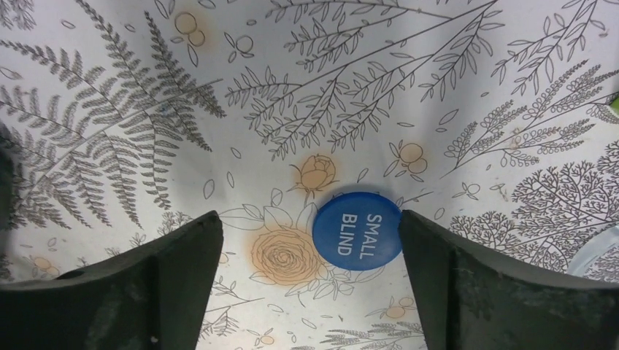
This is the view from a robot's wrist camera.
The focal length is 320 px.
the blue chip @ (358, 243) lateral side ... right
